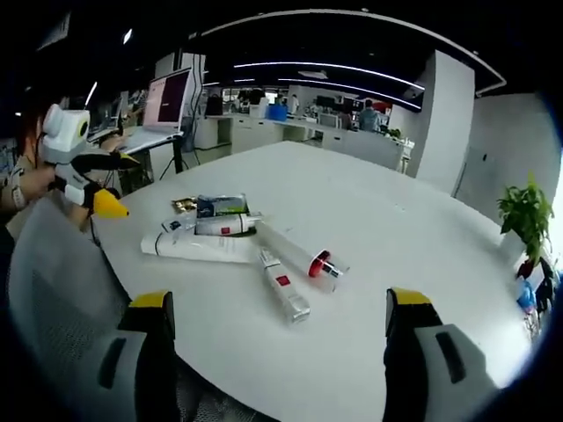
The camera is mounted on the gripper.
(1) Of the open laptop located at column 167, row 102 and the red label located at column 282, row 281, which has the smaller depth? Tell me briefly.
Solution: The red label, by the look of it.
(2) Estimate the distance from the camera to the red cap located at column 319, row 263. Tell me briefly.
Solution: Around 248 mm.
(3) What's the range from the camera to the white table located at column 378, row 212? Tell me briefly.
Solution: 467 mm from the camera.
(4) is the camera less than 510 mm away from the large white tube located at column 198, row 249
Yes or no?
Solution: yes
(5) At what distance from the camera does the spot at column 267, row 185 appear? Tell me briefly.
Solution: About 533 mm from the camera.
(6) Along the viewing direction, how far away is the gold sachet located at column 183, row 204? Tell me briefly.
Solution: Estimated at 393 mm.
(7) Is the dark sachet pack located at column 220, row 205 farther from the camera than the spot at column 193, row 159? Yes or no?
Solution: no
